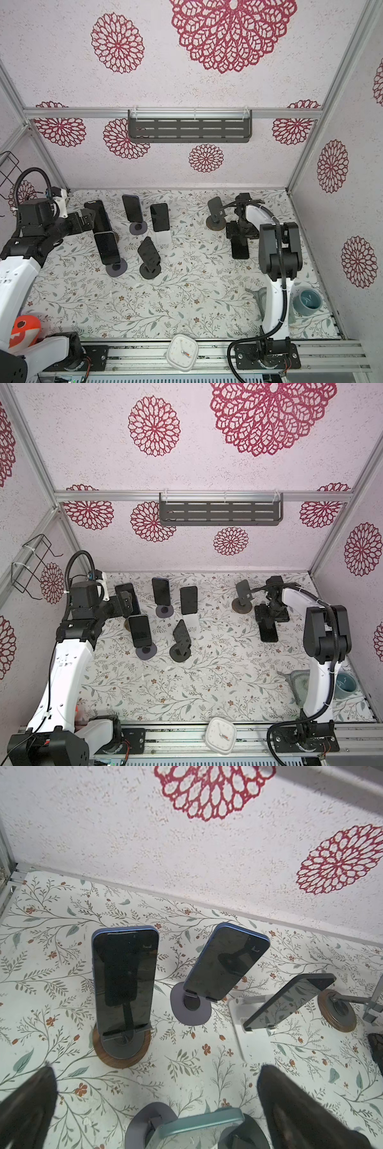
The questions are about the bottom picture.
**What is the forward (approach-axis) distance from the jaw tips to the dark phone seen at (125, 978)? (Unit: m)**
About 0.147 metres.

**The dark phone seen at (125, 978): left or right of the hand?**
For the dark phone seen at (125, 978), it's left.

